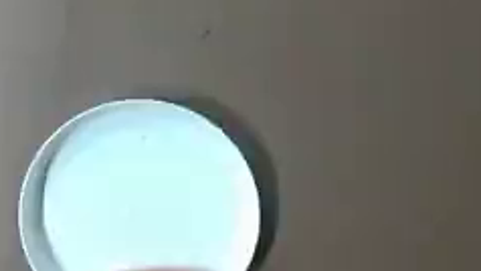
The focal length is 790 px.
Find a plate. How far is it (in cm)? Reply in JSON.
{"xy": [136, 191], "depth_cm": 61.0}
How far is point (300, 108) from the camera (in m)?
0.607
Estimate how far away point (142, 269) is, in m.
0.617
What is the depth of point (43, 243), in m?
0.612
